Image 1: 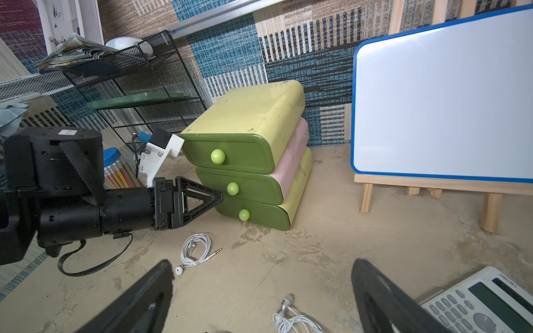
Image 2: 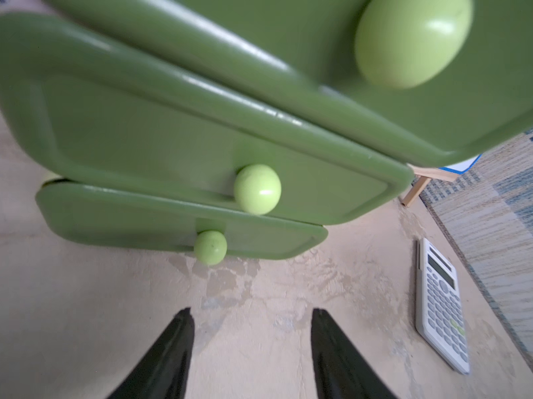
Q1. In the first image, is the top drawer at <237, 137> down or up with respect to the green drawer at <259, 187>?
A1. up

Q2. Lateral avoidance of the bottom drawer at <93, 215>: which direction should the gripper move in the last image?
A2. right

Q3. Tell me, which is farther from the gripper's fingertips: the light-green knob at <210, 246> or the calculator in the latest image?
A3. the calculator

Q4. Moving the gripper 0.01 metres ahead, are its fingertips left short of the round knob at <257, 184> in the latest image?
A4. yes

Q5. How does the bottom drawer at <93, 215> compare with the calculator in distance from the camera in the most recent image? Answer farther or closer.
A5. closer

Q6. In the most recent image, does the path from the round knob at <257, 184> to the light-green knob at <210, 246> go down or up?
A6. down

